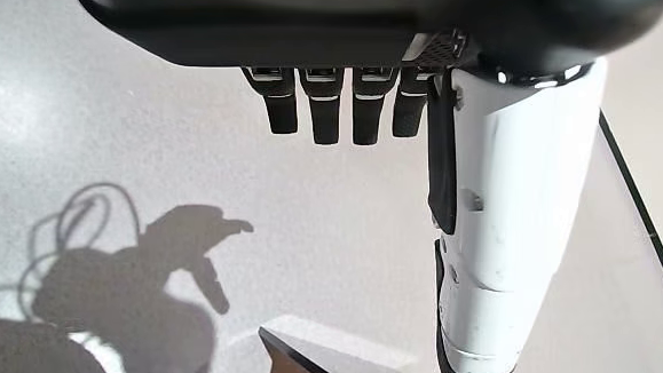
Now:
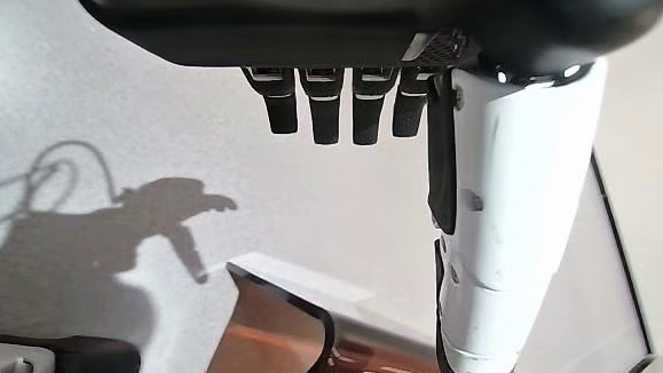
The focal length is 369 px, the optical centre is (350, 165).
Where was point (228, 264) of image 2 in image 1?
[260, 330]
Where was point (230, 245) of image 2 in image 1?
[262, 308]
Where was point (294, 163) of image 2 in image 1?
[326, 216]
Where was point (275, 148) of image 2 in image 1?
[306, 202]
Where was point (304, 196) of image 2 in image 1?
[337, 251]
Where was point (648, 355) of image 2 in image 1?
out of view
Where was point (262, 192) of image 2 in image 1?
[295, 249]
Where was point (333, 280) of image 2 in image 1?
[371, 343]
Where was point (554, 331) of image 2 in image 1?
out of view
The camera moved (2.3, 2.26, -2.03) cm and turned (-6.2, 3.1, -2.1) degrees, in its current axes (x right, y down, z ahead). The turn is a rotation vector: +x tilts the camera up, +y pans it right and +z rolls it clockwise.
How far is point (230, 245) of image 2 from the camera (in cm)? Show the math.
Match in image 1: (262, 308)
Lens distortion: small
Corrected for the turn = (262, 308) rotated by (6.2, -3.1, 2.1) degrees = (240, 262)
Parallax in y = 262 − 245 = 17 px
Pixels from centre = 262 − 165 = 97 px
Depth = (focal length × move down − pixels from centre × move ahead) ÷ parallax = (369 × 2.26 − 97 × (-2.03)) ÷ 17 = (833.94 − (-196.91)) ÷ 17 = 1030.85 ÷ 17 = 60.6 cm
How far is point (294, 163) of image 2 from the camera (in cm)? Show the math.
Match in image 1: (326, 216)
Lens distortion: small
Corrected for the turn = (326, 216) rotated by (6.2, -3.1, 2.1) degrees = (305, 175)
Parallax in y = 175 − 163 = 12 px
Pixels from centre = 175 − 165 = 10 px
Depth = (focal length × move down − pixels from centre × move ahead) ÷ parallax = (369 × 2.26 − 10 × (-2.03)) ÷ 12 = (833.94 − (-20.3)) ÷ 12 = 854.24 ÷ 12 = 71.2 cm
